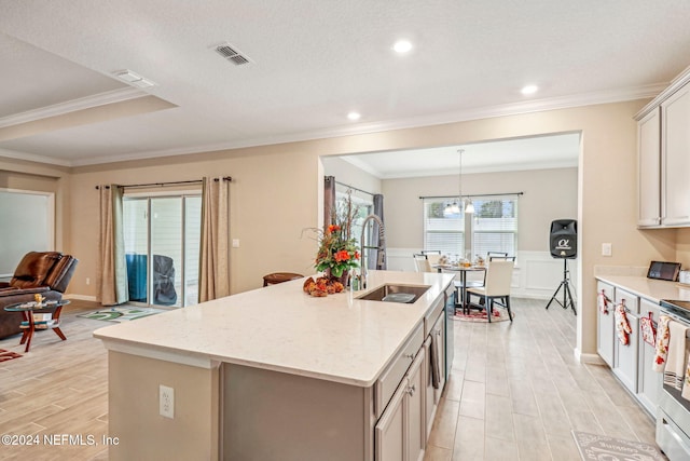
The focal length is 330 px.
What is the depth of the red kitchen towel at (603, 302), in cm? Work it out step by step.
Endpoints: (603, 290), (605, 314)
Real span ≈ 22.7 cm
Span in the image = √((605 − 603)² + (314 − 290)²) = 24 px
Depth = focal length × real span ÷ span in the image = 330 × 22.7 ÷ 24 = 312.1 cm
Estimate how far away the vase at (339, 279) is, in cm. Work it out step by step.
Endpoints: (324, 270), (347, 282)
Real span ≈ 19.7 cm
Span in the image = √((347 − 324)² + (282 − 270)²) = 26 px
Depth = focal length × real span ÷ span in the image = 330 × 19.7 ÷ 26 = 250.0 cm
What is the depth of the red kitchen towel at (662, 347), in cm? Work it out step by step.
Endpoints: (665, 315), (658, 372)
Real span ≈ 32.9 cm
Span in the image = √((665 − 658)² + (372 − 315)²) = 57 px
Depth = focal length × real span ÷ span in the image = 330 × 32.9 ÷ 57 = 190.5 cm
